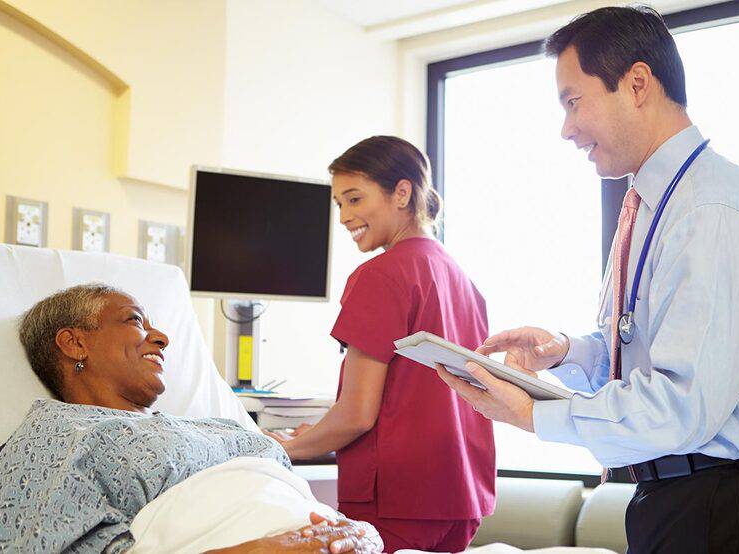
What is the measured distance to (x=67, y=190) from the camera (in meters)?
2.85

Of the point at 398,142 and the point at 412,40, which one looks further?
the point at 412,40

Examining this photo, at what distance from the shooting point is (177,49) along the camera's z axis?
3241 mm

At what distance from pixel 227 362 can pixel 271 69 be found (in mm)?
1364

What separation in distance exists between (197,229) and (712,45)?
7.89ft

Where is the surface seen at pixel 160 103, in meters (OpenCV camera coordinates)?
(-0.75, -0.62, 3.15)

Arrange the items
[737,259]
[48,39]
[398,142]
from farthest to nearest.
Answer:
[48,39] > [398,142] > [737,259]

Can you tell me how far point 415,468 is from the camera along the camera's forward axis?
1899 millimetres

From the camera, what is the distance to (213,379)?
2.23m

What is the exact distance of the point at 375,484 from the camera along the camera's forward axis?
1913 mm

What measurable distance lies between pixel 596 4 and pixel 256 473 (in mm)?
3060

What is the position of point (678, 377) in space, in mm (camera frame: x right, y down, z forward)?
(432, 141, 1202)

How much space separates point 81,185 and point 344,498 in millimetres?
1527

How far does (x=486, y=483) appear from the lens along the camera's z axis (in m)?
2.06

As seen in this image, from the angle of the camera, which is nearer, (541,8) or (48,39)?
(48,39)

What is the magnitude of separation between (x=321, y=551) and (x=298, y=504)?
120 mm

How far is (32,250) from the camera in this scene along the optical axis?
2.01m

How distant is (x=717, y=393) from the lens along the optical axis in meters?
1.17

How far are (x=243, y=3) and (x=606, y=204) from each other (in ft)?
5.92

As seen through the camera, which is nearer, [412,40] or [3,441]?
[3,441]

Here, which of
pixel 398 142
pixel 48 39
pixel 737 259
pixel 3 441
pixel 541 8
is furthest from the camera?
pixel 541 8

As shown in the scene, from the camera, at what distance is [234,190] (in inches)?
117

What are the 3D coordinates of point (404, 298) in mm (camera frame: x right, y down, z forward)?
(78, 48, 1932)
